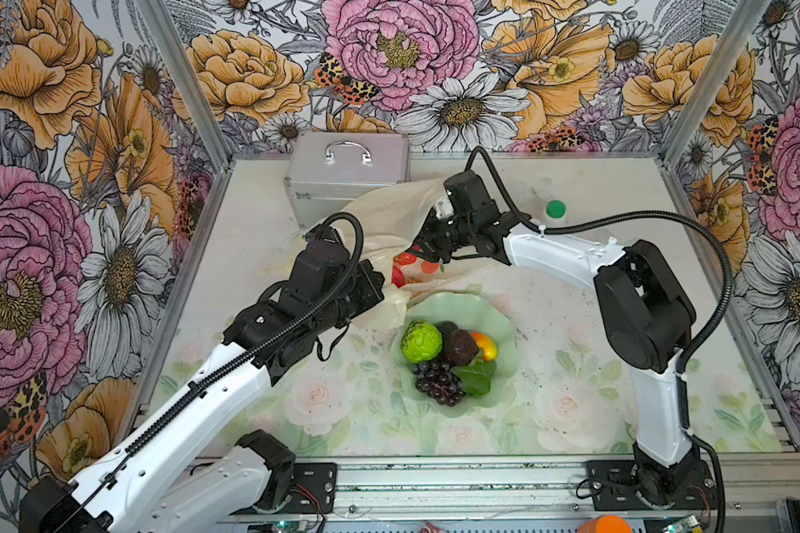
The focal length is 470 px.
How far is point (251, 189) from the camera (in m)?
1.17
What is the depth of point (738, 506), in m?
0.73
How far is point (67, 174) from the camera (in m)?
0.74
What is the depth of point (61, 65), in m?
0.73
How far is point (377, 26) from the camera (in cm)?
101.2
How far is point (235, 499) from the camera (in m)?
0.60
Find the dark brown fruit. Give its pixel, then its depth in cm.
(461, 348), 81.0 cm
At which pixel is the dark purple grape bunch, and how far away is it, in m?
(435, 378), 0.795 m
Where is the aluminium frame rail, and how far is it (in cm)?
(760, 504), 74.1 cm
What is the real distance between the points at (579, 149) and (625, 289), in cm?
81.9
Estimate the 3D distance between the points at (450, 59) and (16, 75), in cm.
76.7
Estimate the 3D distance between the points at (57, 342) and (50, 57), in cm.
43.3
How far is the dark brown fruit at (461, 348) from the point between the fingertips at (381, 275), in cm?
18.9
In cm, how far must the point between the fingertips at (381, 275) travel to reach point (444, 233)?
13.1
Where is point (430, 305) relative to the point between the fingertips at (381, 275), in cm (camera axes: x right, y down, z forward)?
8.3, 7.7, 12.2
